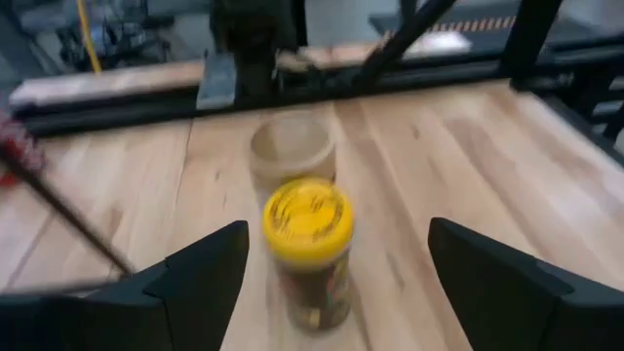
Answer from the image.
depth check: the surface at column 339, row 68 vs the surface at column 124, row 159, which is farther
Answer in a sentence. Of the surface at column 339, row 68 and the surface at column 124, row 159, the camera is farther from the surface at column 339, row 68.
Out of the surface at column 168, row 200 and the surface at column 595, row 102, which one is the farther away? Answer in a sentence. Comparing the surface at column 168, row 200 with the surface at column 595, row 102, the object at greater depth is the surface at column 595, row 102.
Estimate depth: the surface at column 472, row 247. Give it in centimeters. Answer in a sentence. The camera sees the surface at column 472, row 247 at a depth of 8.2cm.
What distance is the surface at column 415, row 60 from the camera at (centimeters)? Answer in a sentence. The estimated depth of the surface at column 415, row 60 from the camera is 46.1cm.
